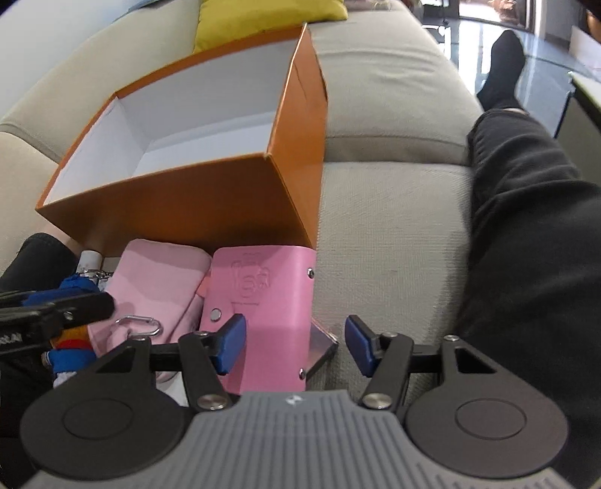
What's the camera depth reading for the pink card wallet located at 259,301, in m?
0.174m
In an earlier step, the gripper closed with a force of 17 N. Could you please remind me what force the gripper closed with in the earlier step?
17 N
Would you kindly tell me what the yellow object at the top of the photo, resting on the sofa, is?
A cushion
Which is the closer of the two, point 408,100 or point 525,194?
point 525,194
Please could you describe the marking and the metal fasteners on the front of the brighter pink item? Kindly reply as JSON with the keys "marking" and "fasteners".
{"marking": "embossed logo", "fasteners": "round metal rivets"}
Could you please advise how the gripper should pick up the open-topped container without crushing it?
Gently pinch one side wall
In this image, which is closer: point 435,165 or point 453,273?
point 453,273
